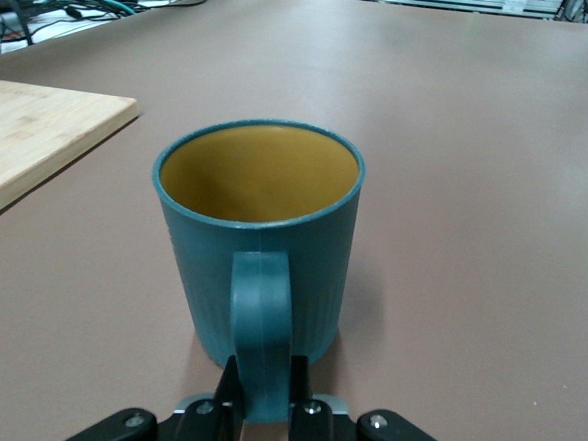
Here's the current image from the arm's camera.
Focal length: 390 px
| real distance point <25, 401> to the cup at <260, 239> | 13.4 cm |
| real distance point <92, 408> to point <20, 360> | 4.7 cm |
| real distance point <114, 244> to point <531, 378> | 24.4 cm |
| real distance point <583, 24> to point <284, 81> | 99.0 cm |
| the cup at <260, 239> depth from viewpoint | 11.8 cm |
